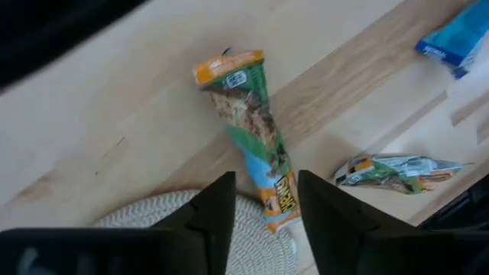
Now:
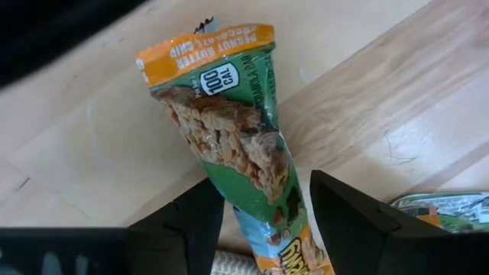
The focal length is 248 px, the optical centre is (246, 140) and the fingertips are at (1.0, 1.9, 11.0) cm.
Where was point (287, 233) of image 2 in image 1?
[279, 171]
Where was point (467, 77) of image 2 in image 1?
[385, 78]
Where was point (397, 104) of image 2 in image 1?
[345, 94]
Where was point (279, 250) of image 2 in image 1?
[274, 182]
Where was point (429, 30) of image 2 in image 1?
[357, 50]
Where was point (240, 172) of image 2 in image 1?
[249, 131]
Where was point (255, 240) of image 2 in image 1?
[259, 177]
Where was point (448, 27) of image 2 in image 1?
[367, 49]
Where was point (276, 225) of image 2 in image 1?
[272, 165]
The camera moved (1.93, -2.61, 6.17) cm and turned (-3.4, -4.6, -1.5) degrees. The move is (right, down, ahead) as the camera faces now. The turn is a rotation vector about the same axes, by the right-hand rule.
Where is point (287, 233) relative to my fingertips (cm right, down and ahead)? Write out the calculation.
In image 1: (279, 171)
Lens distortion: small
Without the rotation = (279, 171) rotated by (3.4, 4.6, 1.5) degrees = (299, 158)
Disparity in y = 158 - 233 = -75 px
Pixels from centre = 158 - 140 = 18 px
Depth = (focal length * move down - pixels from centre * move ahead) / disparity = (248 * (-2.61) - 18 * 6.17) / (-75) = (-647.28 - 111.06) / (-75) = -758.34 / (-75) = 10.1 cm
Right of the camera = (x - centre x) * depth / focal length = (287 - 246) * 10.1 / 248 = 1.7 cm
Down from the camera = (y - centre y) * depth / focal length = (233 - 140) * 10.1 / 248 = 3.8 cm
From the fingertips = (right, down, depth) - fingertips = (1.7, 3.8, 10.1) - (1.0, 1.9, 11.0) = (0.7, 1.9, -0.9) cm
Would the fingertips close on that exact spot? maybe
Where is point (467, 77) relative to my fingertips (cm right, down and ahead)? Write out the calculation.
In image 1: (385, 78)
Lens distortion: small
Without the rotation = (385, 78) rotated by (3.4, 4.6, 1.5) degrees = (417, 63)
Disparity in x = 417 - 467 = -50 px
Pixels from centre = 417 - 246 = 171 px
Depth = (focal length * move right - pixels from centre * move ahead) / disparity = (248 * 1.93 - 171 * 6.17) / (-50) = (478.64 - 1055.07) / (-50) = -576.43 / (-50) = 11.5 cm
Right of the camera: about 10.4 cm
Down from the camera: about -3.0 cm
From the fingertips = (right, down, depth) - fingertips = (10.4, -3.0, 11.5) - (1.0, 1.9, 11.0) = (9.4, -4.9, 0.5) cm
Would the fingertips close on that exact spot? no
